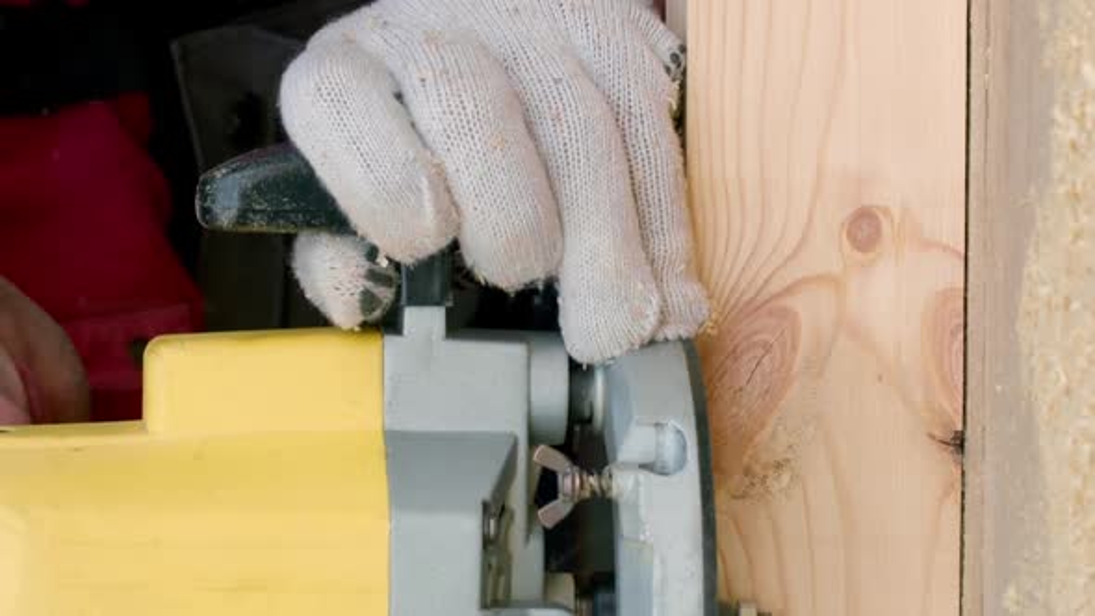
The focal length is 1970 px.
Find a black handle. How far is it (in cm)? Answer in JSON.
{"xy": [297, 210], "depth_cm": 47.5}
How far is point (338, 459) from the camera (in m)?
0.477
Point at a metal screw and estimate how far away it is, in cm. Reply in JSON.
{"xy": [568, 485], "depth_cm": 46.7}
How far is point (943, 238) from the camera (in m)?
0.508
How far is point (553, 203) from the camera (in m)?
0.480
